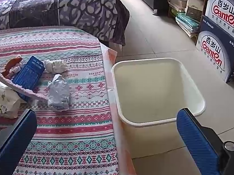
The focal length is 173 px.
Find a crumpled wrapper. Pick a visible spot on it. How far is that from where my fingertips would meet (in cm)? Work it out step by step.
Where the fingertips would meet: pixel (109, 110), depth ≈ 12.9 cm
Crumpled wrapper: pixel (59, 92), depth ≈ 36.3 cm
Ahead = object depth − fingertip depth = 36.3 − 12.9 = 23.4 cm
Right of the fingertips ≈ -10.7 cm
Down from the fingertips ≈ 2.8 cm
Straight-line distance = √(ahead² + right² + down²) = √(23.4² + (-10.7)² + 2.8²) = 25.9 cm
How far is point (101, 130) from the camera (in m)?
0.335
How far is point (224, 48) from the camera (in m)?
0.769
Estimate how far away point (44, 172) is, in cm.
25.5
